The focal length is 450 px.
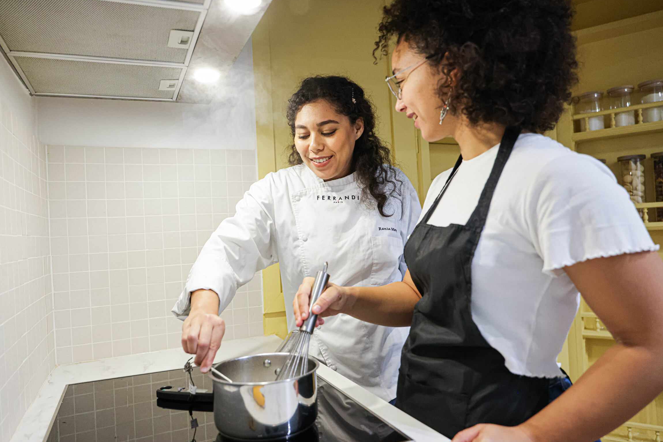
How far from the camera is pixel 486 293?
0.73 meters

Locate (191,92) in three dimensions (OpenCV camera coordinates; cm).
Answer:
(-55, -50, 176)

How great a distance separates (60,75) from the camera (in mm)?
1438

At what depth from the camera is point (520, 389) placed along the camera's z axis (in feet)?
2.45

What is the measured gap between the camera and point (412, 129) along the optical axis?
239 cm

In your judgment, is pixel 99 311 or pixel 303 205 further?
pixel 99 311

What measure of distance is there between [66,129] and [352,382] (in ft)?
4.88

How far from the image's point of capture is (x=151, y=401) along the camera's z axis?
116cm

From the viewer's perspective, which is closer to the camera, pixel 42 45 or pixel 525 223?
pixel 525 223

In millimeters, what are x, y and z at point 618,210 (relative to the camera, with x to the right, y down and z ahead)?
(371, -14, 587)

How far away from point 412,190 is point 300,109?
474 millimetres

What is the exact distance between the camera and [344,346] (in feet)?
4.57

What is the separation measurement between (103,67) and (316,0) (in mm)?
1190

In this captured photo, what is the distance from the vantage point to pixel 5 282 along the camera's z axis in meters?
1.09

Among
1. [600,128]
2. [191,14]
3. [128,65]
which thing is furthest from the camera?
[600,128]

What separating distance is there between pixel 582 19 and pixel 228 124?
6.39 ft

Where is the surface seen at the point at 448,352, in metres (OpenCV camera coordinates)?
(0.21, 0.24, 0.80)

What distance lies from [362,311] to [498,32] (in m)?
0.63

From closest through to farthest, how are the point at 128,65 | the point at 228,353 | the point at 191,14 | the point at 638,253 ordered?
the point at 638,253 → the point at 191,14 → the point at 128,65 → the point at 228,353

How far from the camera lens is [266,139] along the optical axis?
2068 millimetres

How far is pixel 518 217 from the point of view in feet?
2.26

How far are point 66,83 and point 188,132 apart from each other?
0.51 m

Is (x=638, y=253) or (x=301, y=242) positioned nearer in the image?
(x=638, y=253)
